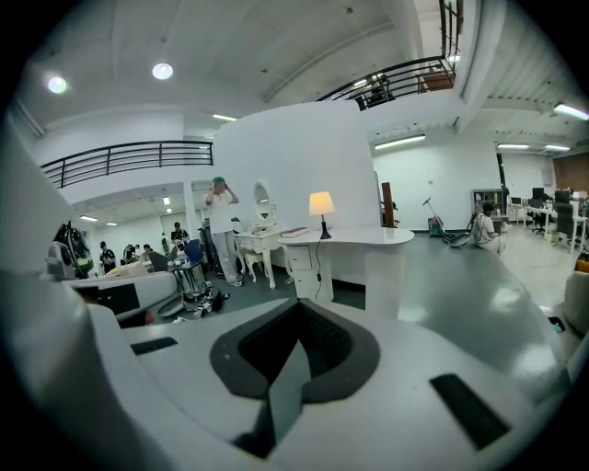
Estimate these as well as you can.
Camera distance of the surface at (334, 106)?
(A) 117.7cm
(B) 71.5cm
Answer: (A)
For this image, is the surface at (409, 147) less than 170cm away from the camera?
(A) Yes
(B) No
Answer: (B)
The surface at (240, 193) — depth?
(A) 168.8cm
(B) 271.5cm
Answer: (B)
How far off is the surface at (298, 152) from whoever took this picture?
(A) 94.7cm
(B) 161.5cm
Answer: (B)
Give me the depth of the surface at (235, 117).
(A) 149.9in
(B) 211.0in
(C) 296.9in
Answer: (A)
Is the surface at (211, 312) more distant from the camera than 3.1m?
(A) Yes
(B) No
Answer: (B)
